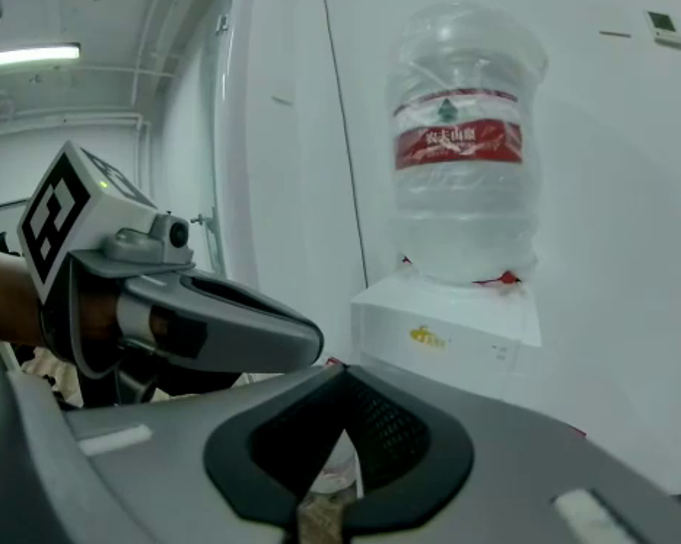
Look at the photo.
* **depth to point 516,225:** 249 mm
* **direct distance point 263,171–point 509,315:** 756 mm
* **camera depth of point 263,171:** 669 mm
* **nearer the camera, point 241,264 or point 509,315:** point 509,315
* **point 397,187 z-depth:** 332 mm
* **depth reading for point 347,464:** 589 mm
* **estimated 3D distance, point 347,464 to point 516,225:** 798 mm
